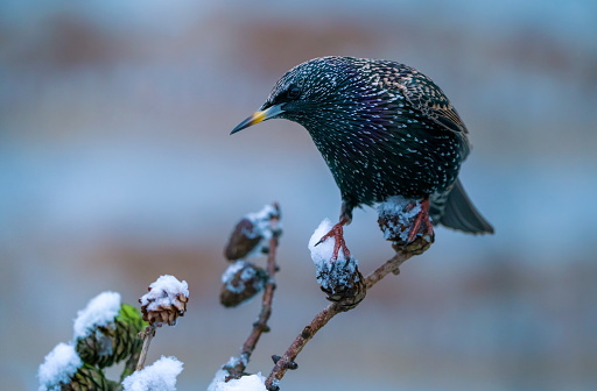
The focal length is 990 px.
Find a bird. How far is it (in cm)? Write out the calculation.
Pixel: (380, 137)
Endpoints: (289, 70), (492, 228)
Size in the image = sqrt((492 - 289)^2 + (228 - 70)^2) = 257 px
Actual size ≈ 14.4 cm
Distance = focal length * actual size / size in the image = 990 * 14.4 / 257 = 55.5 cm
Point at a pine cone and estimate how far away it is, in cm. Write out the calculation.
Pixel: (112, 339)
Endpoints: (83, 360), (141, 319)
Size in the image = sqrt((141 - 83)^2 + (360 - 319)^2) = 71 px
Actual size ≈ 3.1 cm
Distance = focal length * actual size / size in the image = 990 * 3.1 / 71 = 43.2 cm
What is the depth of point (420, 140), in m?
0.552
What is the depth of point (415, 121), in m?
0.552
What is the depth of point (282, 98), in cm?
54.5
